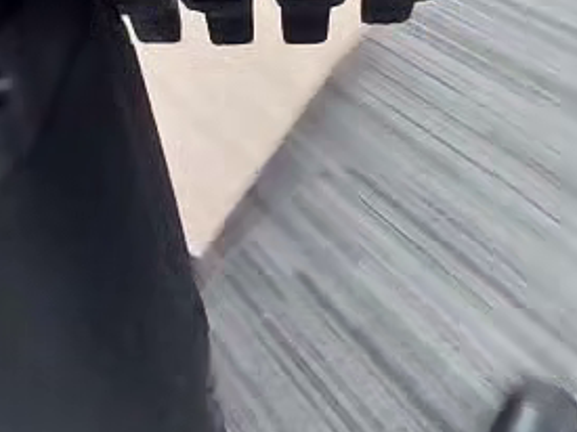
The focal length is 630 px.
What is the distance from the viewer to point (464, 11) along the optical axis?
86.4 centimetres

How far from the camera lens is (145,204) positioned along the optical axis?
0.066 meters

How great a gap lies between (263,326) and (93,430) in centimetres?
76.0

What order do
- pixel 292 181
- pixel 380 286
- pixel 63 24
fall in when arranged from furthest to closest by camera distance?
pixel 292 181 > pixel 380 286 > pixel 63 24

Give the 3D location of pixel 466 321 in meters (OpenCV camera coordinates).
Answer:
(0.189, 0.111, 0.713)

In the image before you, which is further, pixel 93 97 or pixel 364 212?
pixel 364 212

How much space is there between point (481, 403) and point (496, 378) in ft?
0.096

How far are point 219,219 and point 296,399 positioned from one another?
0.907 feet

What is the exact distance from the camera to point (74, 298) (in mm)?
60

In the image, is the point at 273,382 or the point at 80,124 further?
the point at 273,382

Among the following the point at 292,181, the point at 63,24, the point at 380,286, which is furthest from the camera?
the point at 292,181

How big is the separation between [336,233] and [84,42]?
30.34 inches

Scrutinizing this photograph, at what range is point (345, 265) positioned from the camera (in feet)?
2.627

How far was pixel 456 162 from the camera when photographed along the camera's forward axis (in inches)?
30.97

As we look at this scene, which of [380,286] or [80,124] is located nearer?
[80,124]

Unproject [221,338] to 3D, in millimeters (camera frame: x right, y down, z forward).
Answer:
(-88, 157, 840)

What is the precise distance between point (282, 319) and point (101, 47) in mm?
768

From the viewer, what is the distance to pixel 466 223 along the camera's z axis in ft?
2.467

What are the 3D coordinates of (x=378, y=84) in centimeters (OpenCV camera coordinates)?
(12.5, -18.4, 88.0)

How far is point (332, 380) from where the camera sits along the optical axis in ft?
2.479

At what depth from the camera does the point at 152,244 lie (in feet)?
0.222

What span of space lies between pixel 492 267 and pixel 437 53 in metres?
0.307

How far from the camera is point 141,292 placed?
0.067 m
